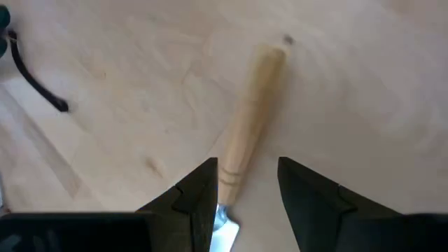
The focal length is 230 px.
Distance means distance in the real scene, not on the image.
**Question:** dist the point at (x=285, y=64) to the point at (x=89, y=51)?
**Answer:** around 168 mm

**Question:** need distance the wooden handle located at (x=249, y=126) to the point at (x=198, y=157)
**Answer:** around 45 mm

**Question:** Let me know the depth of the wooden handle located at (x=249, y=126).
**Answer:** around 131 mm

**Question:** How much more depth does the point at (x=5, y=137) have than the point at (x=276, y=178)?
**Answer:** around 145 mm

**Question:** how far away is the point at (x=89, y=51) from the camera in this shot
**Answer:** around 193 mm

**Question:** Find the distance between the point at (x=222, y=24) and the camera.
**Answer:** around 137 mm

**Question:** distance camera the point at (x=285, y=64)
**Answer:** around 123 mm

